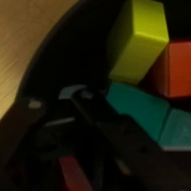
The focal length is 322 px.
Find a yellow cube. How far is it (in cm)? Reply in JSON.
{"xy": [139, 36], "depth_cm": 13.8}
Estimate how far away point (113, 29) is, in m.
0.17
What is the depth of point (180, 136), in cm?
15.2
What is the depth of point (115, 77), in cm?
15.6
